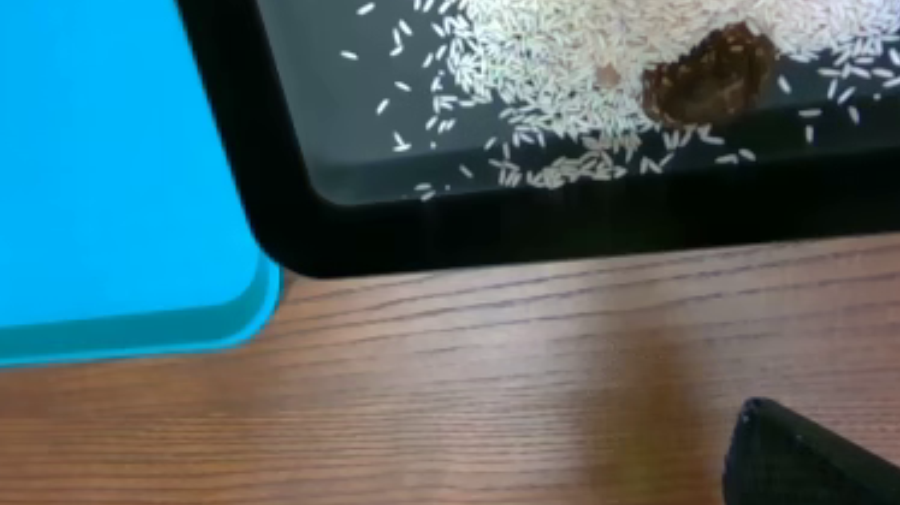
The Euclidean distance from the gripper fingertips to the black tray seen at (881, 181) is 9.4 in.
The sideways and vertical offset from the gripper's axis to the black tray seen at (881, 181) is 6.9 in right and 1.7 in down.
